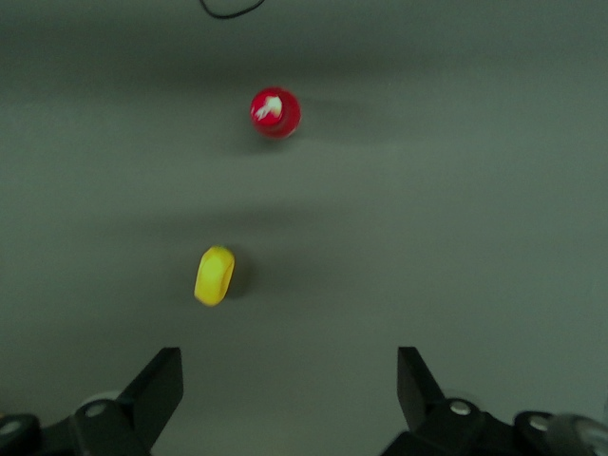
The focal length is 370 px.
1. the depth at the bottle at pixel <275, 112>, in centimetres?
34.7 cm
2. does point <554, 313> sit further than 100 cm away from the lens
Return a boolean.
false
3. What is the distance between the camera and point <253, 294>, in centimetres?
53.2 cm
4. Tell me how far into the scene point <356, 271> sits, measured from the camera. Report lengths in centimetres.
52.6 cm
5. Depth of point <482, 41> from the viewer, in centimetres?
45.0 cm
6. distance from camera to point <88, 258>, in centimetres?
51.6 cm
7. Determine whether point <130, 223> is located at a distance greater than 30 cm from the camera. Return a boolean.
true
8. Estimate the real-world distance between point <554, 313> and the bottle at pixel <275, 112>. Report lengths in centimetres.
51.0 cm
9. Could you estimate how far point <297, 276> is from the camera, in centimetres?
52.6 cm
